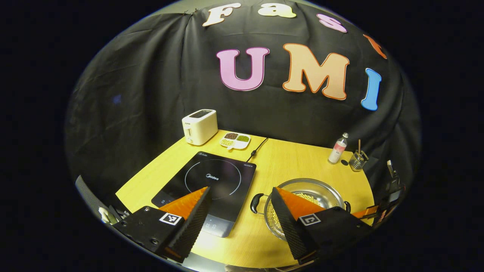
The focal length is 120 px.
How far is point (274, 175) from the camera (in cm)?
44.6
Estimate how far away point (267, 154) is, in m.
0.57
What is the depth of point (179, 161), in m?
0.49
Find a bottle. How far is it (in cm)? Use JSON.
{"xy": [337, 148], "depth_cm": 43.9}
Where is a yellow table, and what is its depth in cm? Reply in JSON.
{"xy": [298, 162], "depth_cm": 50.9}
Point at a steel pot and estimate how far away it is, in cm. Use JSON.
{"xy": [321, 190], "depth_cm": 30.0}
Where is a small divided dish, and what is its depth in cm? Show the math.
Position in the image: (235, 141)
Opposite edges: (222, 139), (249, 143)
Span in the image = √((249 − 222)² + (143 − 139)²) = 27 px
Real span ≈ 15.2 cm
Distance = focal length × real span ÷ span in the image = 120 × 15.2 ÷ 27 = 67.6 cm
